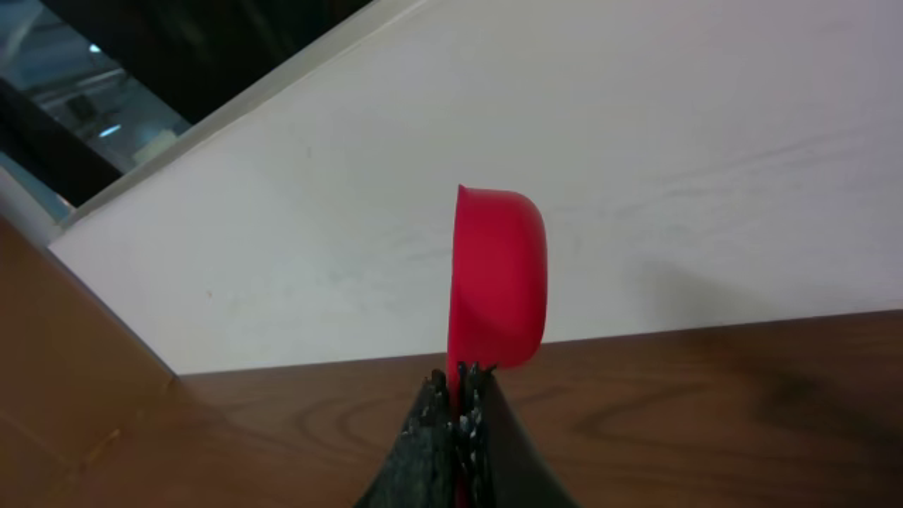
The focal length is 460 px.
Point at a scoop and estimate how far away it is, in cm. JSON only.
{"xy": [497, 315], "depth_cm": 10.4}
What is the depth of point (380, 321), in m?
0.603
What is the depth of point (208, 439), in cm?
69.9
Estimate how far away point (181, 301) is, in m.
0.789
